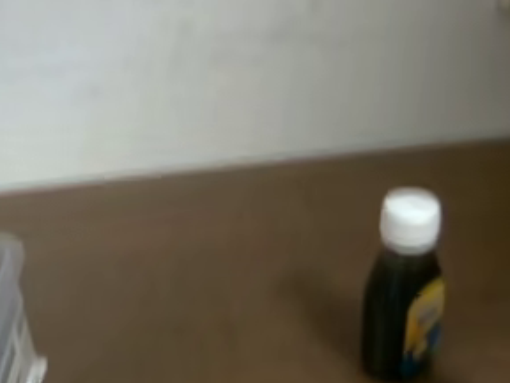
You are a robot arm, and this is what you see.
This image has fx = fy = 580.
In reality, the white cap at <413, 210> is 0.030 meters wide.
From the lens, the white cap at <413, 210> is about 0.299 meters away.
